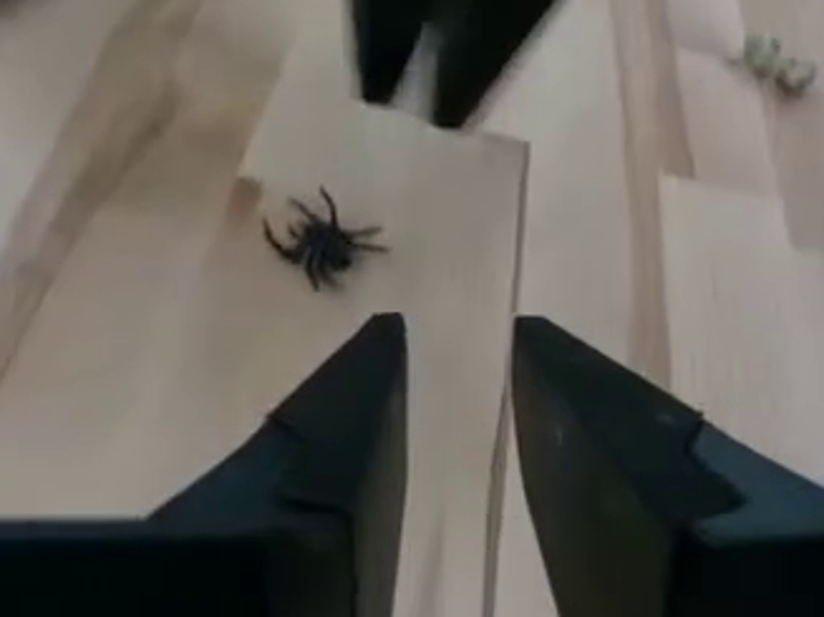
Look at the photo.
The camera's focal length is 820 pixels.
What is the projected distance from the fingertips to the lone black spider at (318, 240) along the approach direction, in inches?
about 4.7 in
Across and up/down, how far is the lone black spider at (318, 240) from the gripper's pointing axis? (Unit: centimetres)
3.0 cm left and 3.2 cm down
